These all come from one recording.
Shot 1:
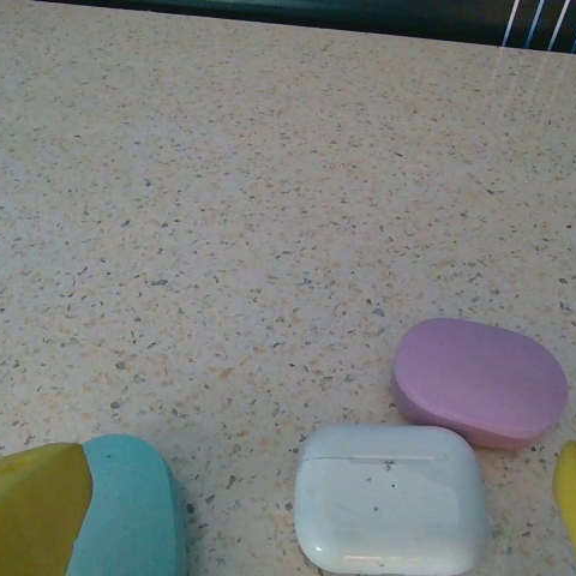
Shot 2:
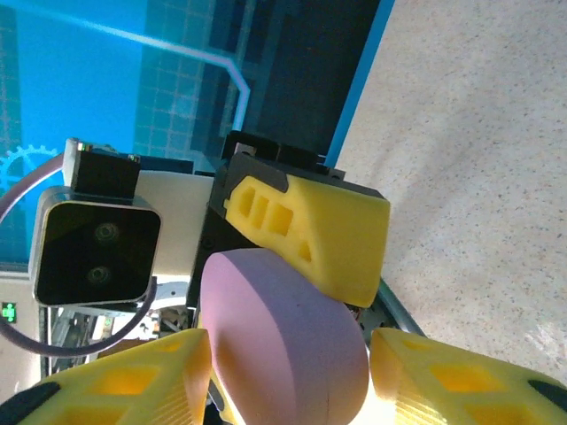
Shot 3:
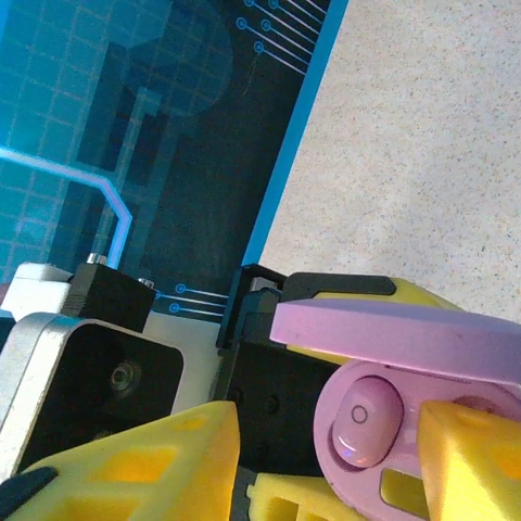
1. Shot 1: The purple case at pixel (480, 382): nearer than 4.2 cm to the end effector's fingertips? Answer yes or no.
No.
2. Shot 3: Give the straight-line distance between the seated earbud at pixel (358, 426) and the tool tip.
1.0 cm.
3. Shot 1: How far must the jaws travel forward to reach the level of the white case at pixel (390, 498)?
3.0 cm.
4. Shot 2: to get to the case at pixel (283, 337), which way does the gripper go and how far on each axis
Left: 0.2 cm, up: 1.5 cm, back: 1.2 cm.
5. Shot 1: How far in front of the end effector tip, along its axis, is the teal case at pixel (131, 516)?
2.4 cm.
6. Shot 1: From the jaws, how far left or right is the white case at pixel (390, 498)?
Right: 2.1 cm.
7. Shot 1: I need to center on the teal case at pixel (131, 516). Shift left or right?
Left.
